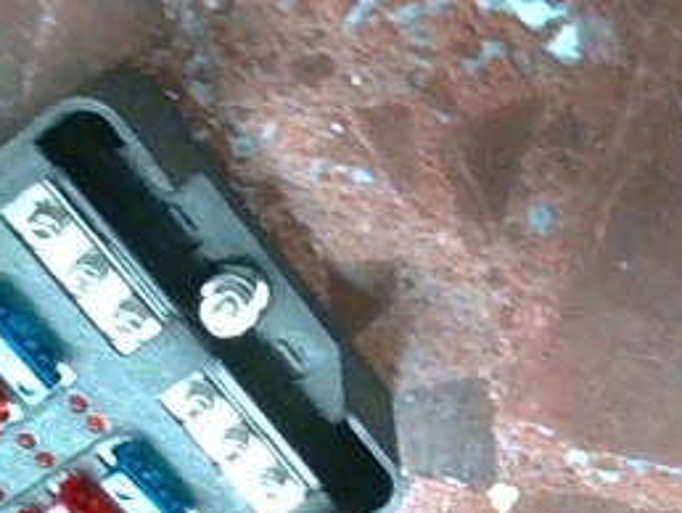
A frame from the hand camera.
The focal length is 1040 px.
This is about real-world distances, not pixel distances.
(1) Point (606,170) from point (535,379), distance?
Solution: About 4 cm, straight-line.
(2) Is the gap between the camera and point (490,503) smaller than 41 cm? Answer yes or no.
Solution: yes
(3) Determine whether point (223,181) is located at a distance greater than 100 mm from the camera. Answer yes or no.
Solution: yes
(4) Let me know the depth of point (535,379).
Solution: Close to 20 cm.
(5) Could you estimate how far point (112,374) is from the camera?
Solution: I'd say 17 cm.
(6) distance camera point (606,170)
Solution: Point (606,170) sits about 19 cm away.
